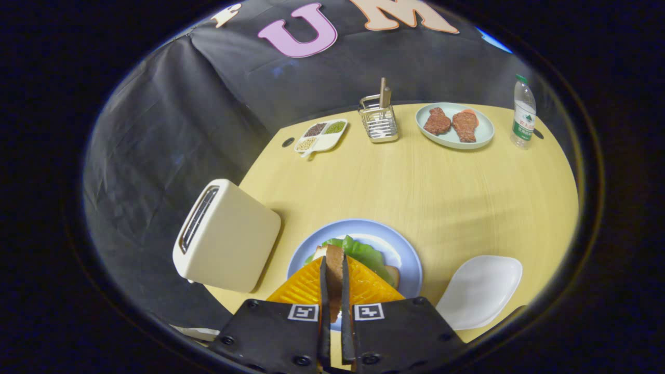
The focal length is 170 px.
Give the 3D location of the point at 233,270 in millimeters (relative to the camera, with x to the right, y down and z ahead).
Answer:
(-190, 162, 240)

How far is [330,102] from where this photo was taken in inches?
24.13

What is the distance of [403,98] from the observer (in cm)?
51.1

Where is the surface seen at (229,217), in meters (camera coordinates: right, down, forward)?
(-0.179, 0.046, 0.242)

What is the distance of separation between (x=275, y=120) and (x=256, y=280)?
0.794 meters

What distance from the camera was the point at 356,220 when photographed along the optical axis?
26.5 cm

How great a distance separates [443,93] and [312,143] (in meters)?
0.523

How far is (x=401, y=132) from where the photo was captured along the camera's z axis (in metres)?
0.393

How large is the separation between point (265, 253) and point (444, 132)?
509 millimetres

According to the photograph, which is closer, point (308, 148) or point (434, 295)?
point (434, 295)

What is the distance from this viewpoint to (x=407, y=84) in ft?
1.460

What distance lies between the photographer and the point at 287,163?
49.8 cm

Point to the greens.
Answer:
(364, 253)

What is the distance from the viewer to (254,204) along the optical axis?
0.293 m

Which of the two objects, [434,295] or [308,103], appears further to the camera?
[308,103]

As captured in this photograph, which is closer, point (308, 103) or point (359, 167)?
point (359, 167)

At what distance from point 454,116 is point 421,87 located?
0.772 feet

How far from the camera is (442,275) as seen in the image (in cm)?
18.3
